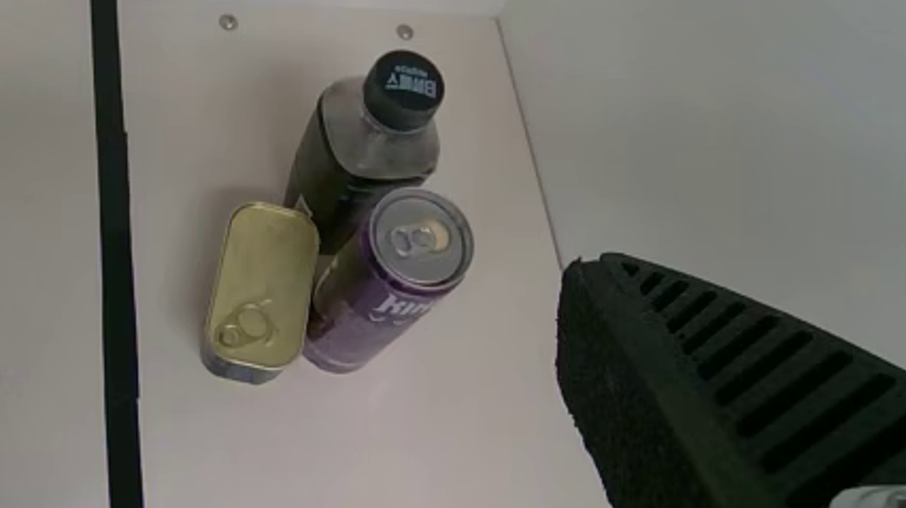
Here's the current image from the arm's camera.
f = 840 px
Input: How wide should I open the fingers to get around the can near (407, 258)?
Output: Around 5.2 cm across.
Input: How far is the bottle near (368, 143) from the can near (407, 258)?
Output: It comes to 7.7 cm.
